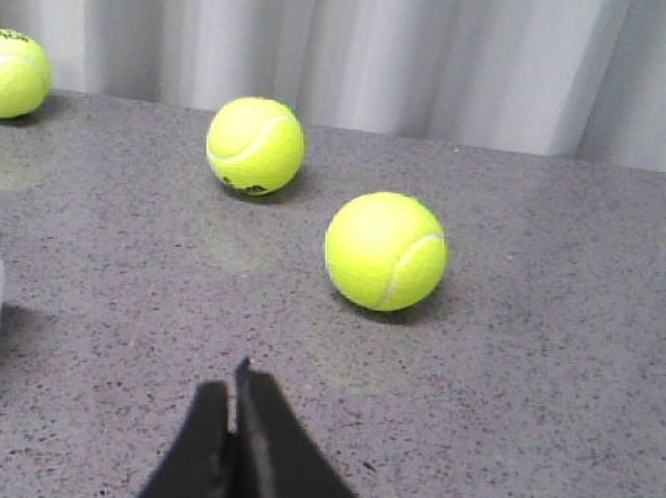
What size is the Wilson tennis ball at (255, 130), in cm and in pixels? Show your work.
Real size ~ 6.5 cm
Edge pixels: (255, 97), (255, 194)
Size in the image = 194 - 97 = 97 px
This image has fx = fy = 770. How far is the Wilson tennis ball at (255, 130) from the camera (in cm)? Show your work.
Depth = focal length * real size / size in the image = 770 * 6.5 / 97 = 51.6 cm
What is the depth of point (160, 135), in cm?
60.6
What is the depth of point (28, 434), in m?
0.340
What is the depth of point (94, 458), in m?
0.333
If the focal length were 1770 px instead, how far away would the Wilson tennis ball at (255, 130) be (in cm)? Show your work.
Depth = focal length * real size / size in the image = 1770 * 6.5 / 97 = 118.6 cm
